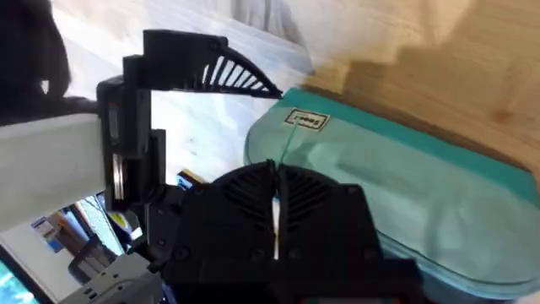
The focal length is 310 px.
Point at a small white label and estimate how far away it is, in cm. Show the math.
Position in the image: (312, 119)
Edges: (288, 116), (326, 123)
Apparent span = √((326 − 288)² + (123 − 116)²) = 39 px
Actual span ≈ 3.3 cm
Distance from the camera = focal length × actual span / apparent span = 310 × 3.3 / 39 = 26.2 cm
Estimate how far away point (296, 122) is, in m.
0.256
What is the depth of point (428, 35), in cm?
21.1
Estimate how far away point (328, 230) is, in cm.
12.2
